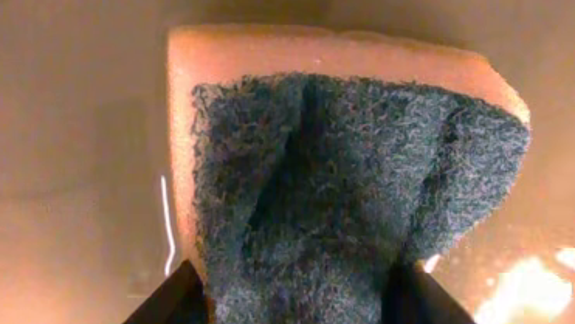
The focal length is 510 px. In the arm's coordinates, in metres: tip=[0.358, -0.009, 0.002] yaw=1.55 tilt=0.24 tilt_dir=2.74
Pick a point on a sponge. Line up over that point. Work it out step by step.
Sponge: at (351, 134)
Going straight down, the gripper lands at: (297, 284)
Gap right in the image ≈ 0.007 m
Gap up in the image ≈ 0.032 m
Image right, in the arm's axes = (cos(yaw), sin(yaw)) = (cos(1.55), sin(1.55)) = (0.021, 1.000)
Image up, in the arm's axes = (-sin(yaw), cos(yaw)) = (-1.000, 0.021)
Move = gap right * image right + gap up * image up = 0.007 * (0.021, 1.000) + 0.032 * (-1.000, 0.021) = (-0.032, 0.008) m
Goal = tip + move = (0.358, -0.009) + (-0.032, 0.008) = (0.326, -0.001) m
Distance to move = sqrt((-0.032)^2 + 0.008^2) = 0.033 m
Lined up before moving (within 0.02 m)? 0.033 >= 0.02, so no
